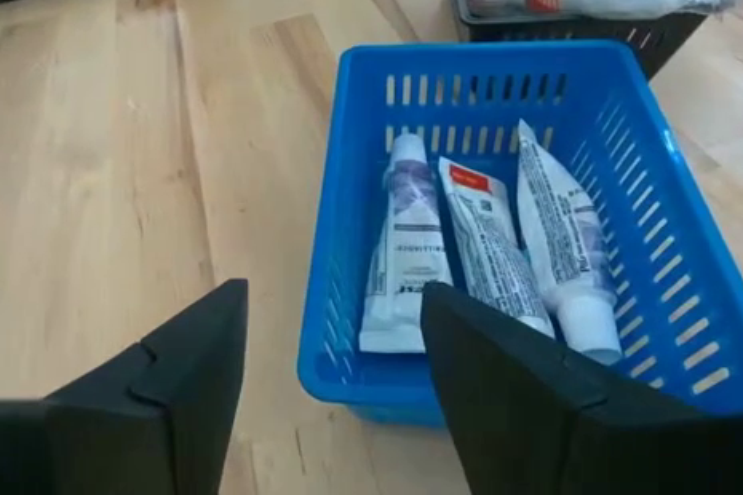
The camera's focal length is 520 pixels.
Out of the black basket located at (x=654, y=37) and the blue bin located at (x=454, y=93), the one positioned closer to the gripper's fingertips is the blue bin.
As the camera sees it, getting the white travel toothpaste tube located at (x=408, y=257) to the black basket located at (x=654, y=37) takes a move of 4.7in to the right, 3.8in up and 1.4in forward.
